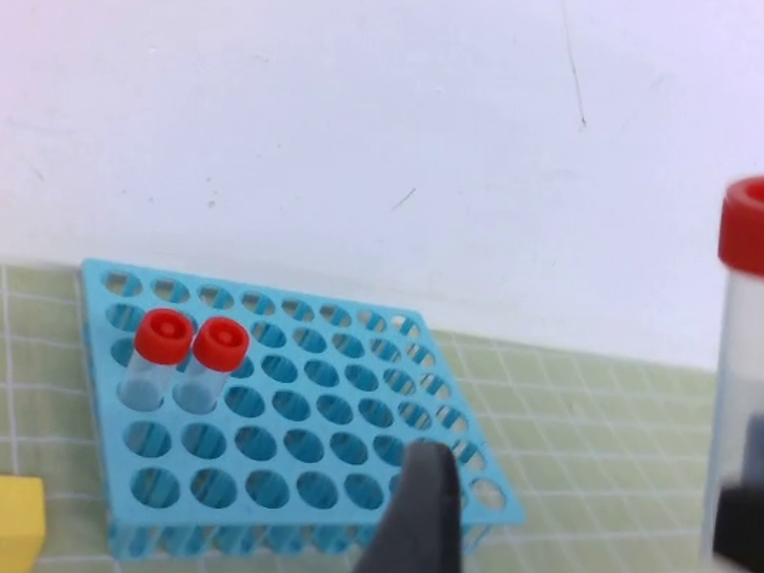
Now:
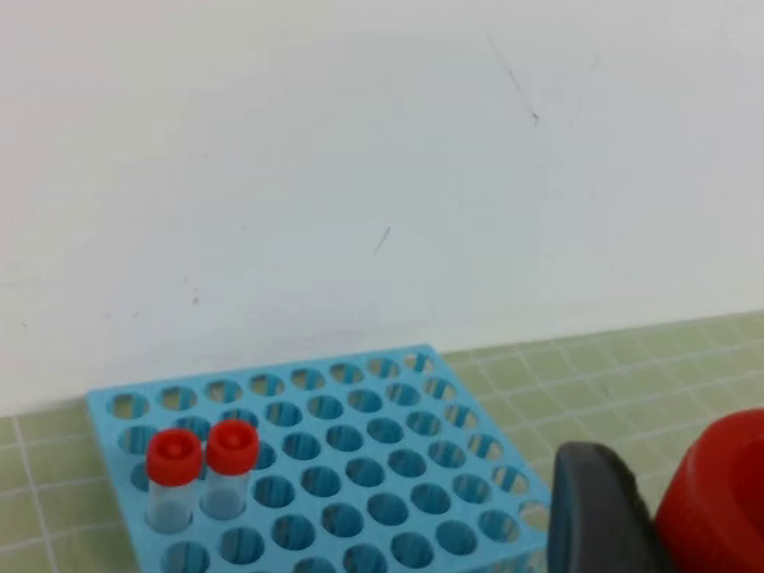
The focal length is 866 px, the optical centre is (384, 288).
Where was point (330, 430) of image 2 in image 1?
[309, 362]
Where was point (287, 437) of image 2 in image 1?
[267, 357]
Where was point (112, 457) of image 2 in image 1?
[97, 324]
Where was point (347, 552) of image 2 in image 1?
[302, 475]
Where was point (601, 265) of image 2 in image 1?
[599, 285]
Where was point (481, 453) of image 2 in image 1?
[447, 424]
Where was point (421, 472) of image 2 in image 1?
[388, 424]
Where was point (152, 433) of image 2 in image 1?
[142, 312]
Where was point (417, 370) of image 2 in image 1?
[403, 333]
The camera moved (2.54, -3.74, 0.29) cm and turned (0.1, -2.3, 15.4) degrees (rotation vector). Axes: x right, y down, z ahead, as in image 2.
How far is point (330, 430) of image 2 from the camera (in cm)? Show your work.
In image 1: (309, 362)
Lens distortion: small
Corrected for the turn = (309, 362) rotated by (-0.1, 2.3, -15.4) degrees = (366, 376)
Parallax in y = 376 − 430 = -54 px
Pixels from centre = 376 − 288 = 88 px
Depth = (focal length × move down − pixels from centre × move ahead) ÷ parallax = (866 × (-3.74) − 88 × 0.29) ÷ (-54) = (-3238.84 − 25.52) ÷ (-54) = -3264.36 ÷ (-54) = 60.5 cm
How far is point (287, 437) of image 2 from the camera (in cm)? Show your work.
In image 1: (267, 357)
Lens distortion: small
Corrected for the turn = (267, 357) rotated by (-0.1, 2.3, -15.4) degrees = (324, 382)
Parallax in y = 382 − 437 = -55 px
Pixels from centre = 382 − 288 = 94 px
Depth = (focal length × move down − pixels from centre × move ahead) ÷ parallax = (866 × (-3.74) − 94 × 0.29) ÷ (-55) = (-3238.84 − 27.26) ÷ (-55) = -3266.1 ÷ (-55) = 59.4 cm
